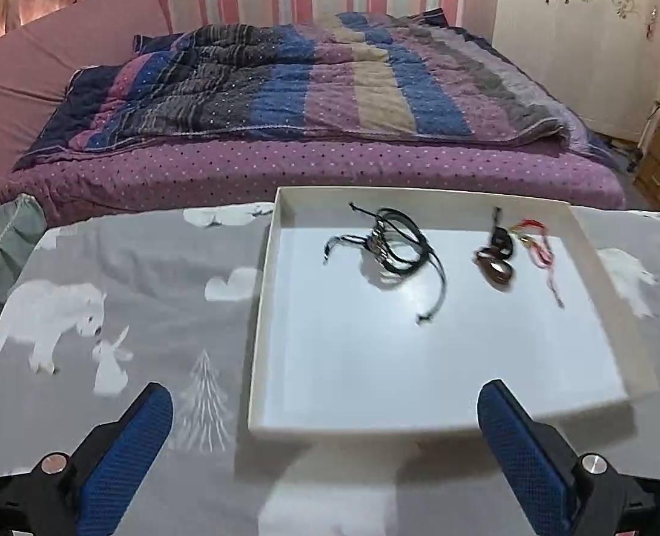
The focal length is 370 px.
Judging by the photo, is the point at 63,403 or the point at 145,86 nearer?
the point at 63,403

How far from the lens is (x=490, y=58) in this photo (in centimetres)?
156.4

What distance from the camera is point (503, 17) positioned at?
1.705m

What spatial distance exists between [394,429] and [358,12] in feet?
9.206

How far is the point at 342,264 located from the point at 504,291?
0.509ft

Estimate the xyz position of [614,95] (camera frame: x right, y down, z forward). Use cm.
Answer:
(210.1, -129.2, 194.0)

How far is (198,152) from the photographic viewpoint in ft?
3.281

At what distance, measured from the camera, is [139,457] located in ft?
0.268

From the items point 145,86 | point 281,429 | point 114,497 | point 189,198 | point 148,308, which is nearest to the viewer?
point 114,497

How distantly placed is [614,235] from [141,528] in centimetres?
58.1

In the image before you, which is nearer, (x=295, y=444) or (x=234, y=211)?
(x=295, y=444)

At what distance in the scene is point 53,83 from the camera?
116.2 centimetres

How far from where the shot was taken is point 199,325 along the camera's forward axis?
29.5 cm

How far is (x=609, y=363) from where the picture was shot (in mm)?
268

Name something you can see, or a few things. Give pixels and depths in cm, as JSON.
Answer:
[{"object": "white tray", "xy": [619, 355], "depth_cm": 26.5}]

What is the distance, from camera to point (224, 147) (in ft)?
3.291

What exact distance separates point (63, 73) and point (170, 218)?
5.163 ft

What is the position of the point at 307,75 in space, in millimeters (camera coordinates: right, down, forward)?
(-78, -713, 1256)
